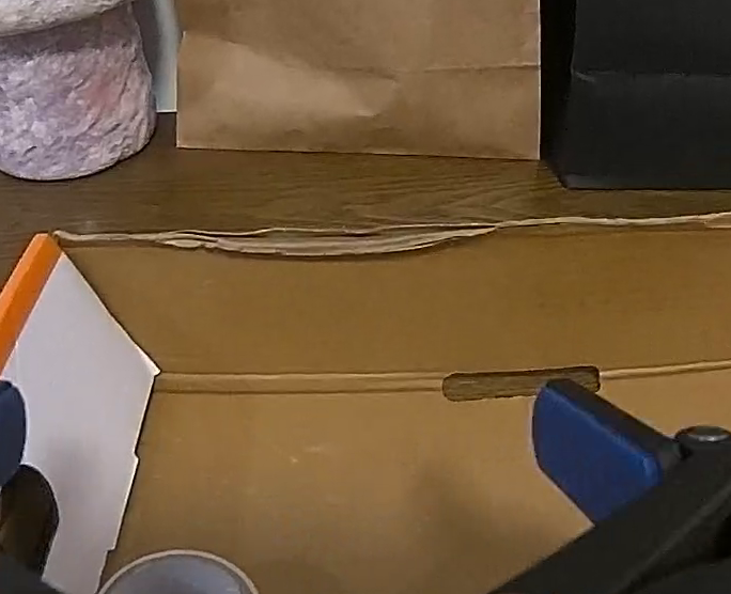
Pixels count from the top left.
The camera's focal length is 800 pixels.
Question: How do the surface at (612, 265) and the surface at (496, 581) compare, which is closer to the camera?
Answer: The surface at (496, 581).

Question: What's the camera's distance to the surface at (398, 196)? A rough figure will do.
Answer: 414 millimetres.

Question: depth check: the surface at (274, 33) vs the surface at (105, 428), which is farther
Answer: The surface at (274, 33).

